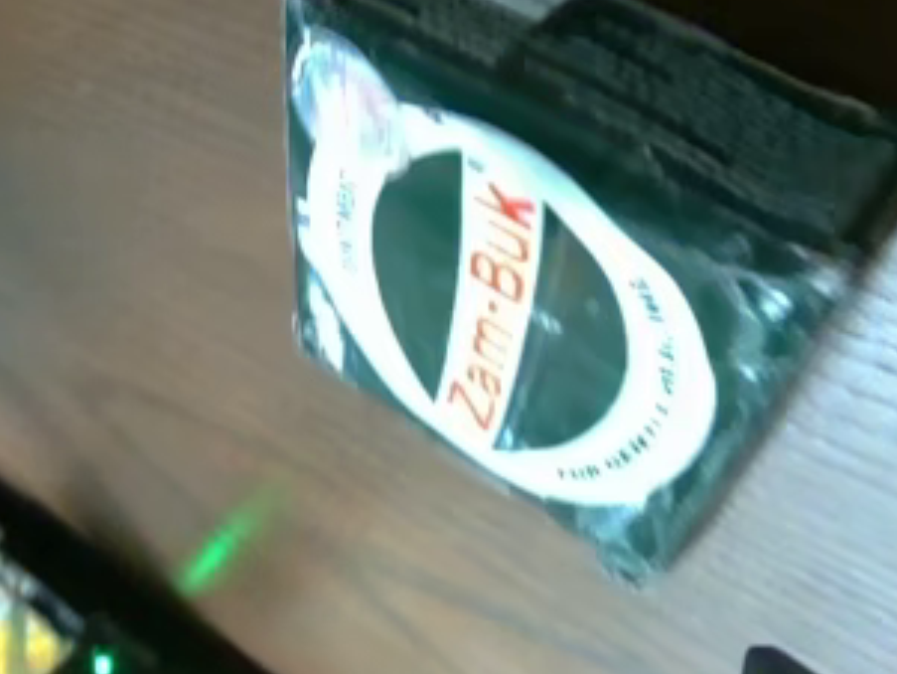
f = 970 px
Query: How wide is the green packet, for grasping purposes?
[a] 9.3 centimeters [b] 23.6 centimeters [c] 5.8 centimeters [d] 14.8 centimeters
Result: [c]
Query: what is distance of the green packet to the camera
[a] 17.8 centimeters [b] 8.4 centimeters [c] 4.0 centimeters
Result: [b]
